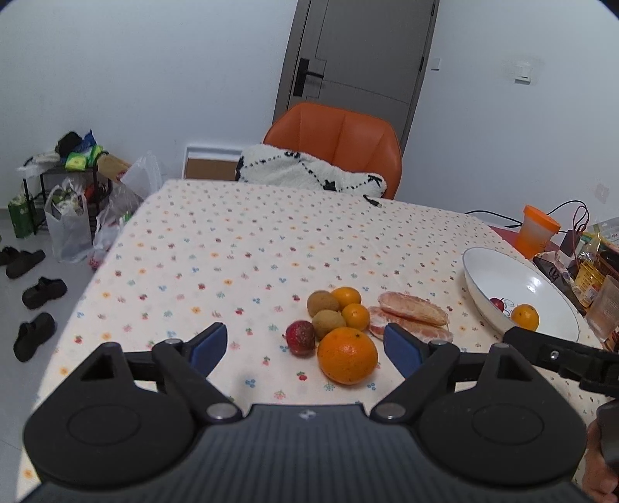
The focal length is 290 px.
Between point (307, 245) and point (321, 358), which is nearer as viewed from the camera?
point (321, 358)

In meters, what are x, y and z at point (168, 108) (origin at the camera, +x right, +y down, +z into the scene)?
(-0.802, -0.863, 1.356)

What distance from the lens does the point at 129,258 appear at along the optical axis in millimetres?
263

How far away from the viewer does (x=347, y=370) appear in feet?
0.600

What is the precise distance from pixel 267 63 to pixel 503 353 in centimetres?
172.9

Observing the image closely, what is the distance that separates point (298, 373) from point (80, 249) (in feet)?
5.394

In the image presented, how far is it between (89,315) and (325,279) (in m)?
0.235

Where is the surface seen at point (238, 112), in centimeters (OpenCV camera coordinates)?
(-39.7, -84.0, 148.0)

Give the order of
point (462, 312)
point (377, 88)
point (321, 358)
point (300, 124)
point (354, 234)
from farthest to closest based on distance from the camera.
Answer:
point (377, 88) → point (300, 124) → point (354, 234) → point (462, 312) → point (321, 358)

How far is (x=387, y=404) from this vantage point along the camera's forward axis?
6.3 centimetres

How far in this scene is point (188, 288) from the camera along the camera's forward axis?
0.250 meters

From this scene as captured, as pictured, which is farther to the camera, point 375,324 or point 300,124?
point 300,124

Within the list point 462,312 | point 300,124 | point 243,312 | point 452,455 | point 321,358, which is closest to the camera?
point 452,455

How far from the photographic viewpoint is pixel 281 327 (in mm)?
236

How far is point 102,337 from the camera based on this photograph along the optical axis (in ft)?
0.584

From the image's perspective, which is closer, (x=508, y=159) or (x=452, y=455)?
(x=452, y=455)

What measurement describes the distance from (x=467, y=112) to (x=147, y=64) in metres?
1.775

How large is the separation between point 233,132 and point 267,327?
158.0 centimetres

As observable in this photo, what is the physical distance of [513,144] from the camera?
3.089ft

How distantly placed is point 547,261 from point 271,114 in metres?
1.544

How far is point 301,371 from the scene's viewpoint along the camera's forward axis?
0.664ft

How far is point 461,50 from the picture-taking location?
3.730ft

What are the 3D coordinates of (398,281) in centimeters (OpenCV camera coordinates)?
(10.9, 2.7, 33.2)
